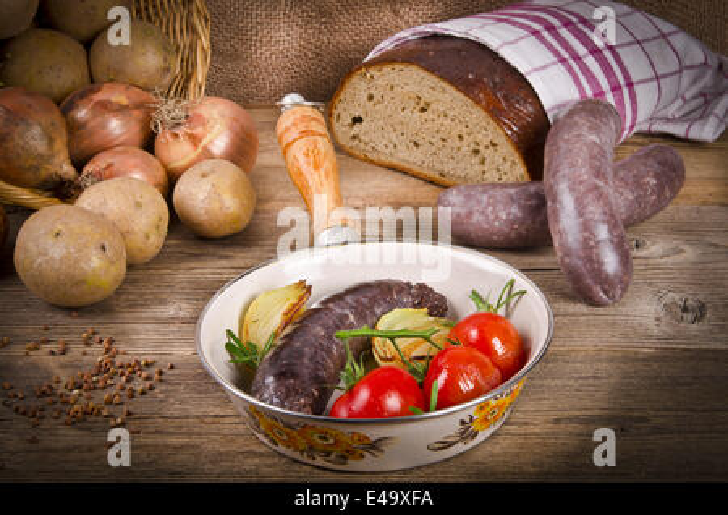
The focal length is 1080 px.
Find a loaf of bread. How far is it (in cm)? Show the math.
Position in the image: (442, 114)
Endpoints: (334, 96), (547, 130)
Apparent size = √((547 - 334)² + (130 - 96)²) = 216 px
Actual size ≈ 15.2 cm
Distance = focal length · actual size / apparent size = 1080 · 15.2 / 216 = 76.0 cm
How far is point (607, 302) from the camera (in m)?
0.624
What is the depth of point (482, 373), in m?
0.523
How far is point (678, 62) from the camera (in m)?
0.810
